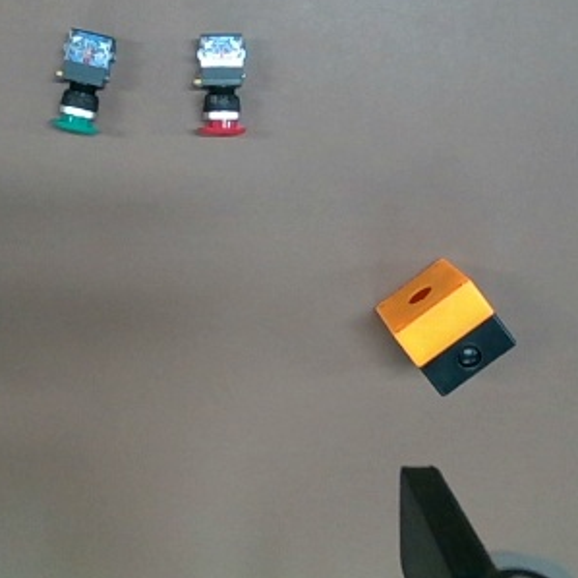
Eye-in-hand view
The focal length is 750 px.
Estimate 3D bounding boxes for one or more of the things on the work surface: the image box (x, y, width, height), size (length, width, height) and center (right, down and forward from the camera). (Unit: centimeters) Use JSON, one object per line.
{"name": "orange and black block", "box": [375, 259, 139, 135], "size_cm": [7.4, 7.2, 7.7], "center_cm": [12.0, 2.4, 62.1]}

